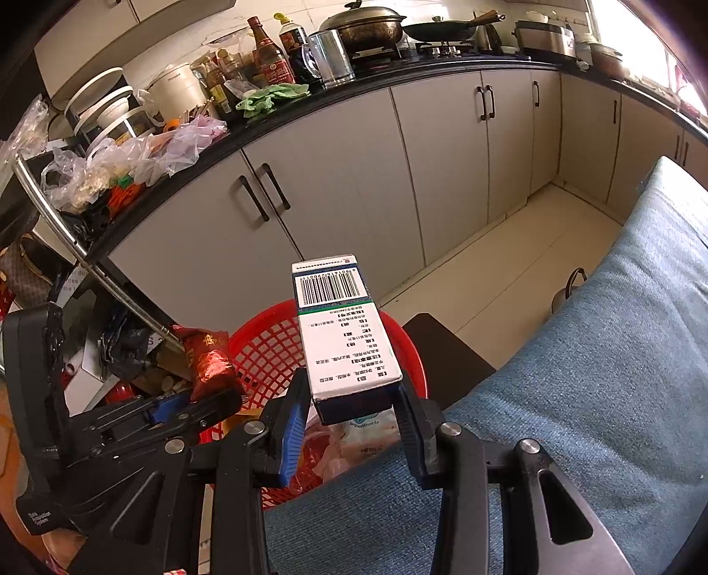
Question: what depth is the surface at 188,392 at
A) 2 in
B) 7 in
C) 3 in
D) 4 in
Answer: B

Question: How far away does the surface at 130,419 sit from the point where this was shot?
A) 5 in
B) 3 in
C) 8 in
Answer: A

Question: Let me know the depth of the surface at 265,239.
A) 25 in
B) 46 in
Answer: A

Question: Please determine whether the surface at 514,198 is closer to the camera than the surface at 490,177.
A) No
B) Yes
Answer: A

Question: How far is the surface at 204,115 from me, looking through this camera?
A) 16 in
B) 28 in
C) 9 in
Answer: A

Question: Checking: how far is the surface at 434,527 from my camera right now?
A) 1 in
B) 3 in
Answer: B

Question: The surface at 514,198 and the surface at 490,177: distance?
A) 17 in
B) 7 in
C) 11 in
D) 4 in
Answer: C

